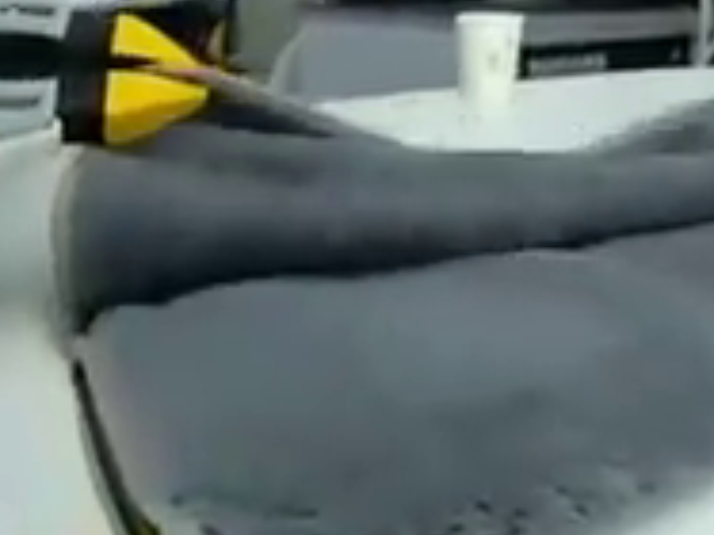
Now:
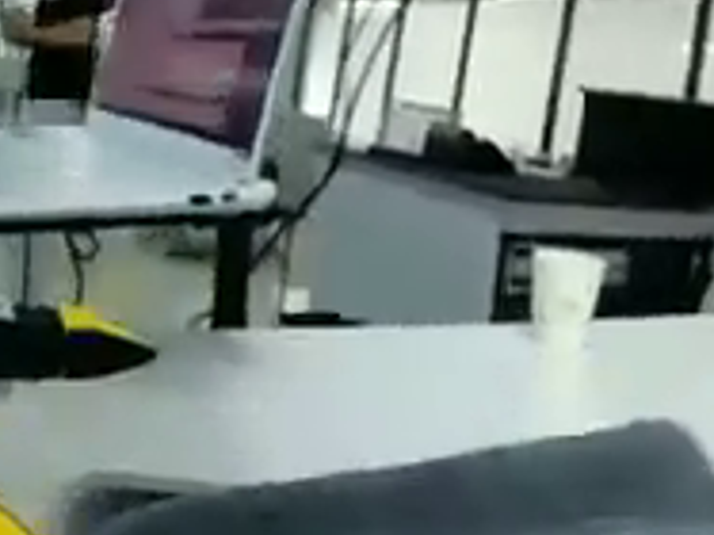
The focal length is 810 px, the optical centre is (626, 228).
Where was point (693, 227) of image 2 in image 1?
[670, 25]
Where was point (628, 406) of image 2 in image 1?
[545, 124]
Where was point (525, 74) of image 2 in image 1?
out of view
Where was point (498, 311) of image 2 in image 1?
hidden
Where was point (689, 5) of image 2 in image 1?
out of view
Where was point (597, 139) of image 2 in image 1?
out of view
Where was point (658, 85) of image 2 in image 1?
out of view
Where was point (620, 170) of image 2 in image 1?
out of view
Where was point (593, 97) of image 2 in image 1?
out of view
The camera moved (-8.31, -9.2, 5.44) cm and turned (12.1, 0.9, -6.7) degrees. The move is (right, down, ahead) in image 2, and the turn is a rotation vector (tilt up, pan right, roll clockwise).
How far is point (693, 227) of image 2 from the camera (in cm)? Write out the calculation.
In image 1: (670, 25)
Lens distortion: small
Corrected for the turn = (670, 25) rotated by (-12.1, -0.9, 6.7) degrees = (669, 205)
Shift in x = 669 - 693 = -24 px
Pixels from centre = 669 - 626 = 43 px
Depth = (focal length × move right - pixels from centre × move ahead) / shift = (810 × (-8.31) - 43 × 5.44) / (-24) = (-6731.1 - 233.92) / (-24) = -6965.02 / (-24) = 290.2 cm
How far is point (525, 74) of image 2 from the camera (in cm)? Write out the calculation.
In image 1: out of view, so can't triangulate
Depth by eye ≈ 494.5 cm
